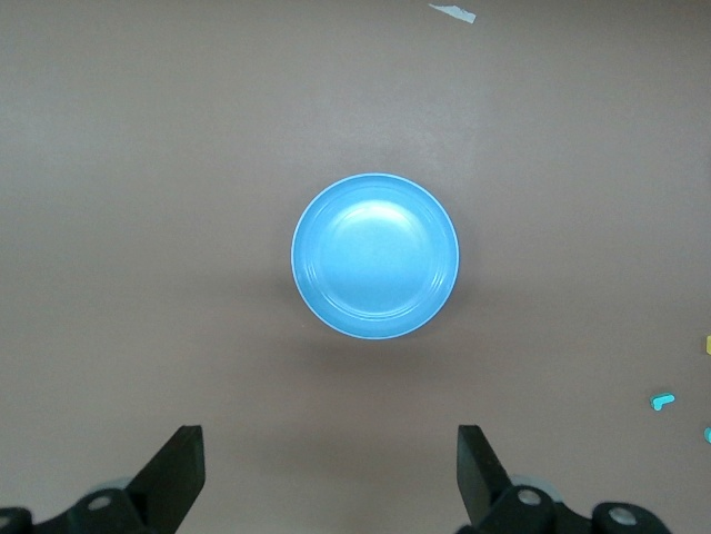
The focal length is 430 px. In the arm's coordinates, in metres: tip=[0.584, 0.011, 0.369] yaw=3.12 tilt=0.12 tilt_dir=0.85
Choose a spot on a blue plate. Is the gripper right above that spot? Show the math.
Blue plate: at (373, 247)
Going straight down, the gripper lands at: (374, 267)
Gap right in the image ≈ -0.002 m
Gap up in the image ≈ 0.025 m
Image right, in the arm's axes = (cos(yaw), sin(yaw)) = (cos(3.12), sin(3.12)) = (-1.000, 0.022)
Image up, in the arm's axes = (-sin(yaw), cos(yaw)) = (-0.022, -1.000)
Move = gap right * image right + gap up * image up = -0.002 * (-1.000, 0.022) + 0.025 * (-0.022, -1.000) = (0.001, -0.025) m
Goal = tip + move = (0.584, 0.011) + (0.001, -0.025) = (0.585, -0.014) m
Length of the move = sqrt(0.001^2 + (-0.025)^2) = 0.025 m
Lined up (within 0.02 m)? 0.025 >= 0.02, so no
